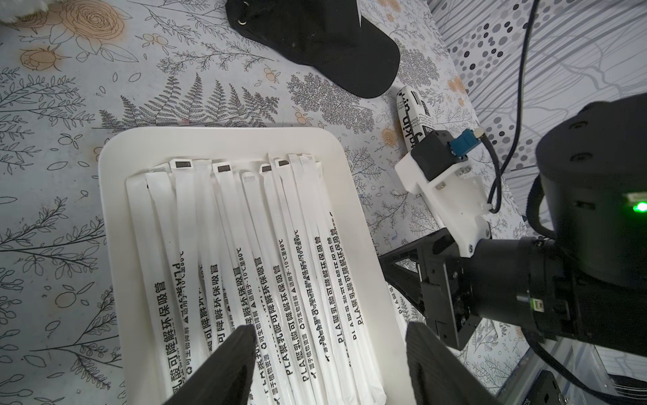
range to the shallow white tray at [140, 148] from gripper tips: 17.1 cm
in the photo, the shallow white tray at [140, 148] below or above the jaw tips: above
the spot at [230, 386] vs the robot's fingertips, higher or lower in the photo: lower
